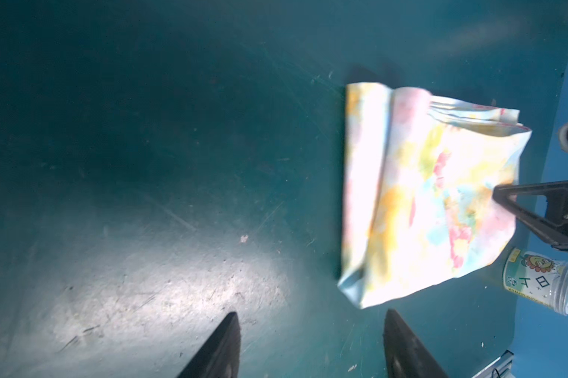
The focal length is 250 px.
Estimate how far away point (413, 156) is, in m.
0.211
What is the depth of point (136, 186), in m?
0.132
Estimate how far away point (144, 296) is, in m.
0.141
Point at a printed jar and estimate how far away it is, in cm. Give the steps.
Position in the image: (540, 281)
Endpoints: (533, 301), (548, 258)
Size in pixels = √((548 − 533)² + (301 − 258)²) = 46 px
True size ≈ 7.4 cm
Distance from the camera = focal length × true size / size in pixels = 250 × 7.4 / 46 = 40.2 cm
